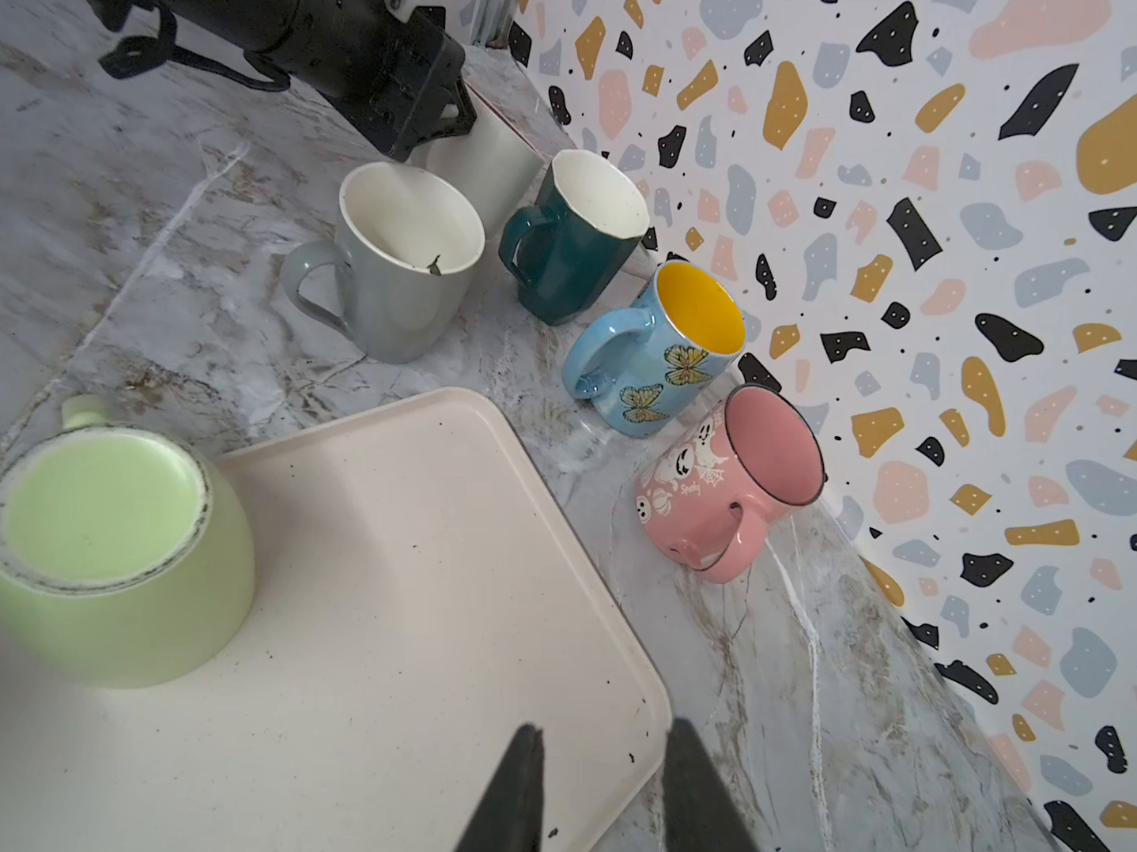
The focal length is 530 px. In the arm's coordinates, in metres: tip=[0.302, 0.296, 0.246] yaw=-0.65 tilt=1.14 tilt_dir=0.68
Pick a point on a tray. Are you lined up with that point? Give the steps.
Tray: at (272, 788)
Spot straight below the gripper: (383, 810)
Error right in the picture ~ -0.050 m
Error up in the picture ~ 0.007 m
Picture right, in the arm's axes = (cos(yaw), sin(yaw)) = (cos(-0.65), sin(-0.65)) = (0.796, -0.605)
Picture up, in the arm's axes = (-sin(yaw), cos(yaw)) = (0.605, 0.796)
Move = error right * picture right + error up * picture up = -0.050 * (0.796, -0.605) + 0.007 * (0.605, 0.796) = (-0.036, 0.036) m
Goal = tip + move = (0.302, 0.296) + (-0.036, 0.036) = (0.266, 0.332) m
Length of the move = sqrt((-0.036)**2 + 0.036**2) = 0.051 m
Lined up (within 0.02 m)? 0.051 >= 0.02, so no
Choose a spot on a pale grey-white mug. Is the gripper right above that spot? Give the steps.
Pale grey-white mug: at (388, 280)
Spot straight below the gripper: (383, 810)
Error right in the picture ~ -0.064 m
Error up in the picture ~ 0.229 m
Picture right, in the arm's axes = (cos(yaw), sin(yaw)) = (cos(-0.65), sin(-0.65)) = (0.796, -0.605)
Picture up, in the arm's axes = (-sin(yaw), cos(yaw)) = (0.605, 0.796)
Move = error right * picture right + error up * picture up = -0.064 * (0.796, -0.605) + 0.229 * (0.605, 0.796) = (0.088, 0.221) m
Goal = tip + move = (0.302, 0.296) + (0.088, 0.221) = (0.390, 0.517) m
Length of the move = sqrt(0.088**2 + 0.221**2) = 0.238 m
Lined up (within 0.02 m)? 0.238 >= 0.02, so no
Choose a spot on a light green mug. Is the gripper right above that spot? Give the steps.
Light green mug: at (114, 540)
Spot straight below the gripper: (383, 810)
Error right in the picture ~ -0.115 m
Error up in the picture ~ 0.064 m
Picture right, in the arm's axes = (cos(yaw), sin(yaw)) = (cos(-0.65), sin(-0.65)) = (0.796, -0.605)
Picture up, in the arm's axes = (-sin(yaw), cos(yaw)) = (0.605, 0.796)
Move = error right * picture right + error up * picture up = -0.115 * (0.796, -0.605) + 0.064 * (0.605, 0.796) = (-0.053, 0.121) m
Goal = tip + move = (0.302, 0.296) + (-0.053, 0.121) = (0.249, 0.417) m
Length of the move = sqrt((-0.053)**2 + 0.121**2) = 0.132 m
Lined up (within 0.02 m)? 0.132 >= 0.02, so no
